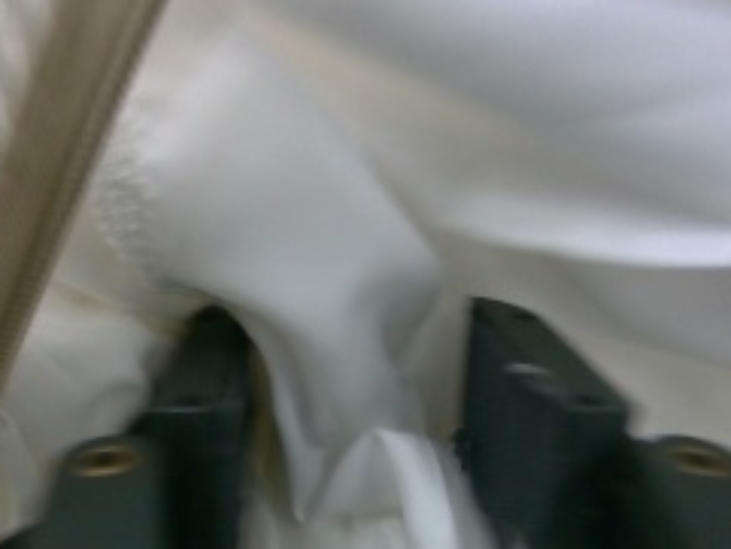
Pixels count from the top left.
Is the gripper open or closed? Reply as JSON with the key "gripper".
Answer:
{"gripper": "open"}
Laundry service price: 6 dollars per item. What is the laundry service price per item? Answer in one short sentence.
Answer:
The laundry service costs 6 dollars per item.
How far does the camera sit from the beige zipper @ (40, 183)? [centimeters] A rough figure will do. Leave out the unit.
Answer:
8
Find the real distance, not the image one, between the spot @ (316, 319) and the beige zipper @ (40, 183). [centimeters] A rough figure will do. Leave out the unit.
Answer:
4
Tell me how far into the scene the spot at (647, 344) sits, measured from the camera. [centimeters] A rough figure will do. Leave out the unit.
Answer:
10
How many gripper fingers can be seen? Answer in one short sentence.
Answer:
Two gripper fingers can be seen.
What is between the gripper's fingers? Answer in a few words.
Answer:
White fabric
